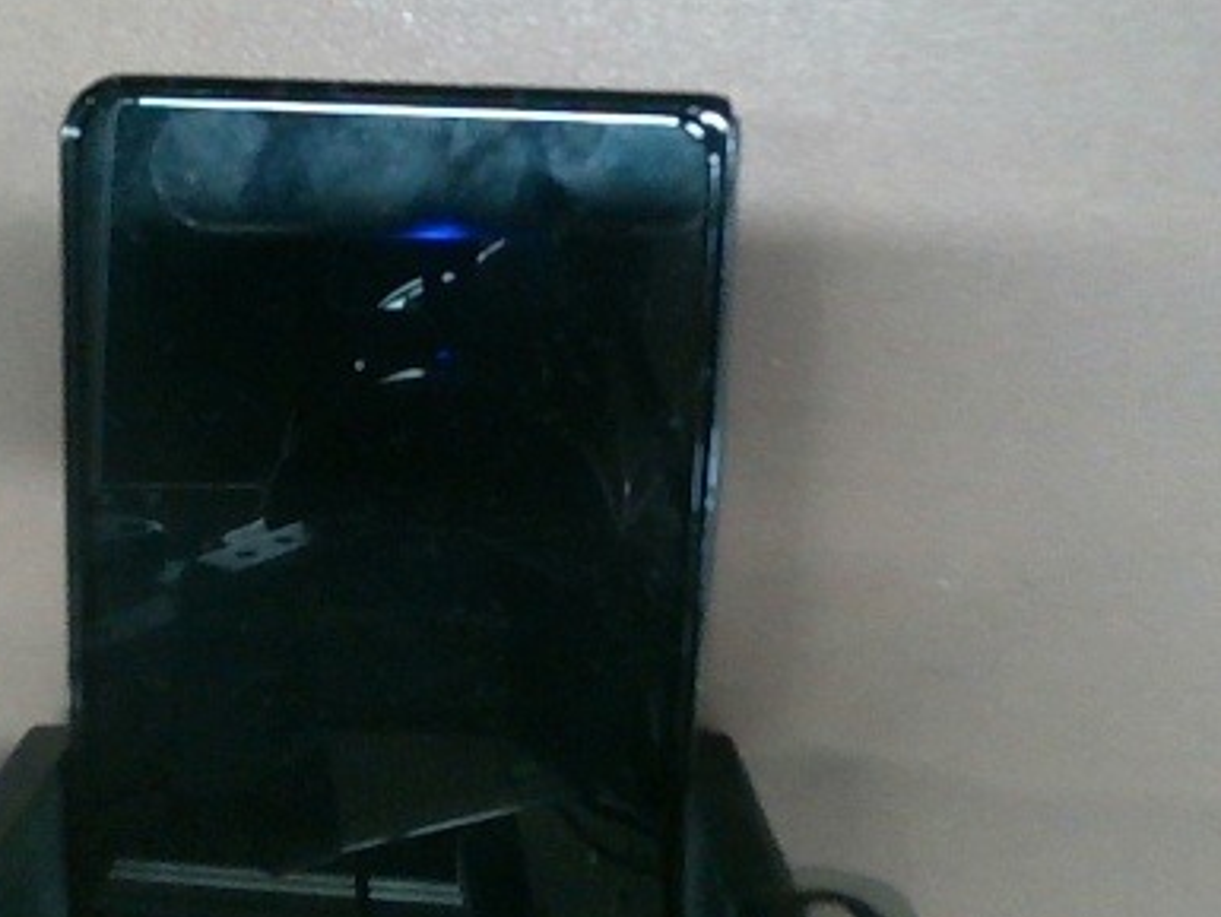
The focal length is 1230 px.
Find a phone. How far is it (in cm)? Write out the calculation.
Location: (388, 331)
Edge pixels: (71, 585), (705, 585)
Size in the image = 705 - 71 = 634 px
True size ≈ 6.9 cm
Depth = focal length · true size / size in the image = 1230 · 6.9 / 634 = 13.4 cm
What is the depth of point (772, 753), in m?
0.143
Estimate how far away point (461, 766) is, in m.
0.135
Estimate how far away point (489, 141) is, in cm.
12.6
